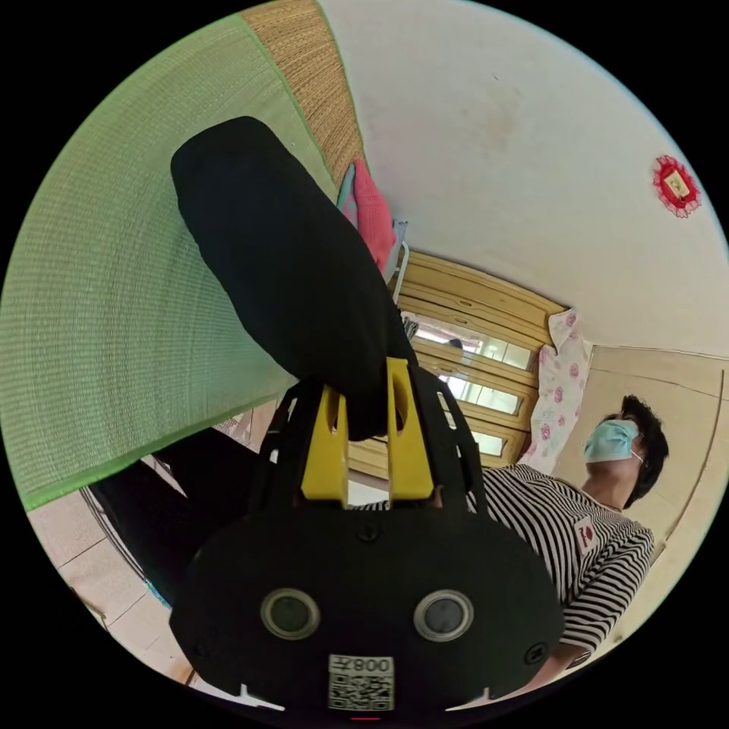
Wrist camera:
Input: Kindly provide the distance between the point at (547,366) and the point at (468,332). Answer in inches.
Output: It comes to 27.4 in.
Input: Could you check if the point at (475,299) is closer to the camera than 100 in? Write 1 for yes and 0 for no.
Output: 1
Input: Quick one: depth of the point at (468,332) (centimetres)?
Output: Its depth is about 142.5 cm.
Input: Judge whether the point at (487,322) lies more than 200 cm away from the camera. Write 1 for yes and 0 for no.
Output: 0
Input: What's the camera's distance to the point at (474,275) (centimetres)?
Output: Close to 134.7 cm.
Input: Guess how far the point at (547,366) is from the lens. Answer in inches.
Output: It's about 50.5 in away.
